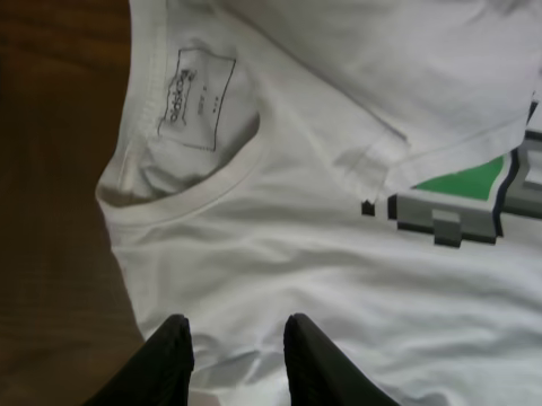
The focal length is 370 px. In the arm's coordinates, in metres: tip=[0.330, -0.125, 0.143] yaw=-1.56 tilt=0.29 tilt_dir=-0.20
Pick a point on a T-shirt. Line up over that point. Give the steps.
T-shirt: pixel (437, 274)
Going straight down, the gripper lands at: (222, 218)
Error right in the picture ≈ 0.148 m
Error up in the picture ≈ -0.040 m
Picture right, in the arm's axes = (cos(yaw), sin(yaw)) = (cos(-1.56), sin(-1.56)) = (0.011, -1.000)
Picture up, in the arm's axes = (-sin(yaw), cos(yaw)) = (1.000, 0.011)
Move = error right * picture right + error up * picture up = 0.148 * (0.011, -1.000) + (-0.040) * (1.000, 0.011) = (-0.038, -0.148) m
Goal = tip + move = (0.330, -0.125) + (-0.038, -0.148) = (0.292, -0.273) m
Distance to move = sqrt((-0.038)^2 + (-0.148)^2) = 0.153 m
Already lined up (within 0.02 m)? 0.153 >= 0.02, so no
